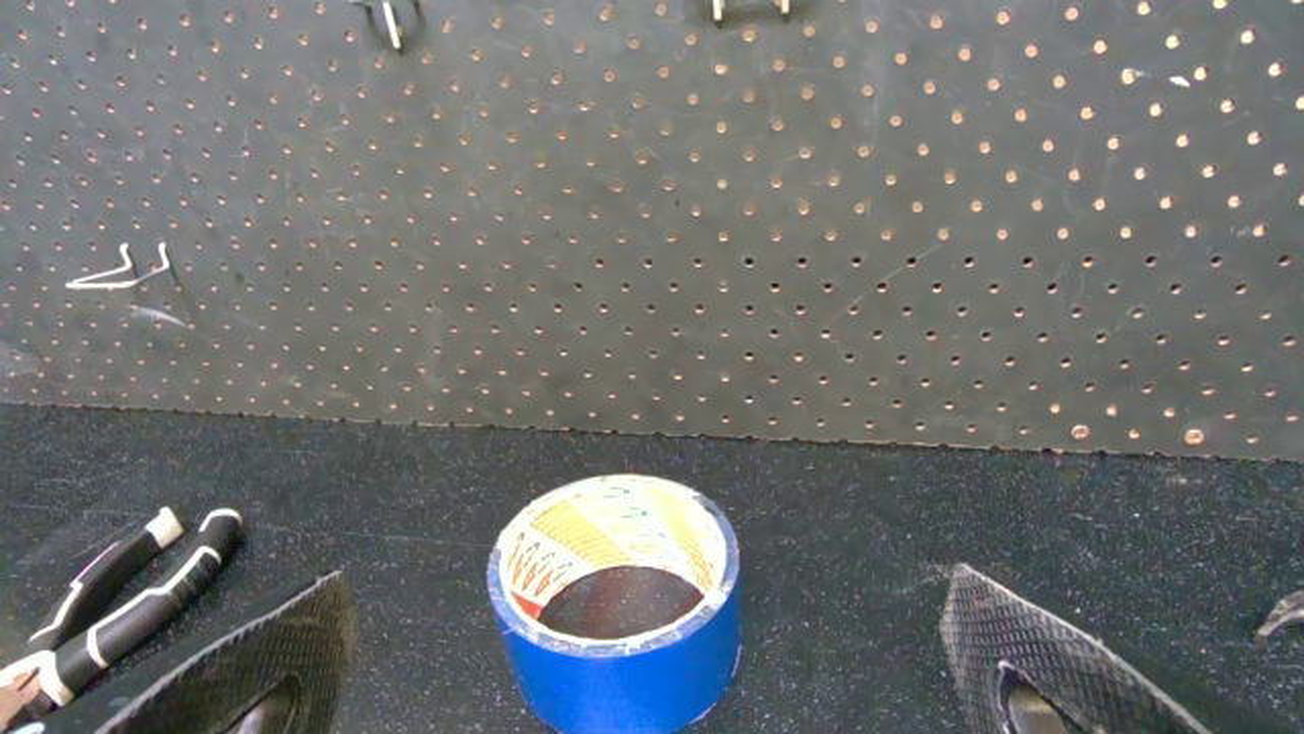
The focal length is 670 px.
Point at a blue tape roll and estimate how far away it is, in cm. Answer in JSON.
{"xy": [636, 684], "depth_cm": 21.2}
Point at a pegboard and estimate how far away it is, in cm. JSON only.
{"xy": [885, 221], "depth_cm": 31.1}
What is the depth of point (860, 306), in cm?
33.0
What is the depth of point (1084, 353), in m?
0.320
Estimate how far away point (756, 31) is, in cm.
28.7
